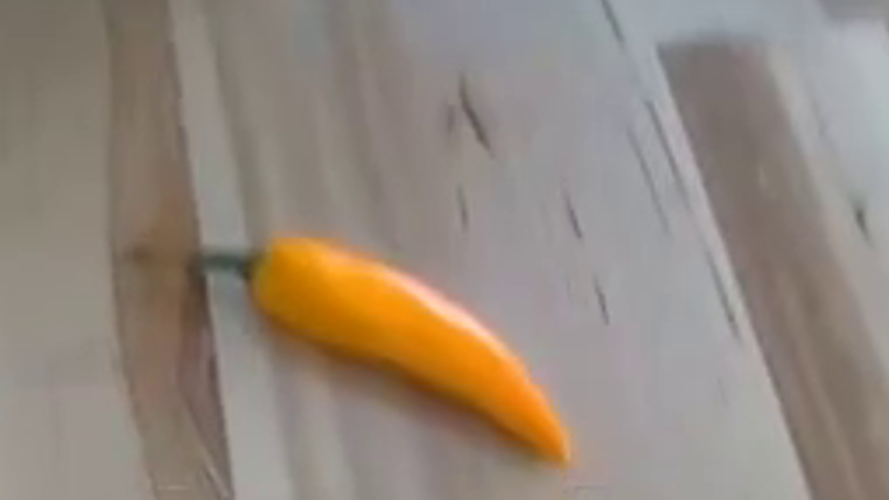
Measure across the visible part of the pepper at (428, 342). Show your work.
Real size ≈ 5.2 cm
Edge pixels: (246, 252), (547, 402)
Apparent size = √((547 - 246)² + (402 - 252)²) = 336 px
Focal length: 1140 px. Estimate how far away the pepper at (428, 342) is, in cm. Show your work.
Depth = focal length · real size / apparent size = 1140 · 5.2 / 336 = 17.6 cm
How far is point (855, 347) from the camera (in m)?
0.184
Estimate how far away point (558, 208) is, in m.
0.194
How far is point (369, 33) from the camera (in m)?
0.209
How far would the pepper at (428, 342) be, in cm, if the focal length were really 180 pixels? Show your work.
Depth = focal length · real size / apparent size = 180 · 5.2 / 336 = 2.8 cm
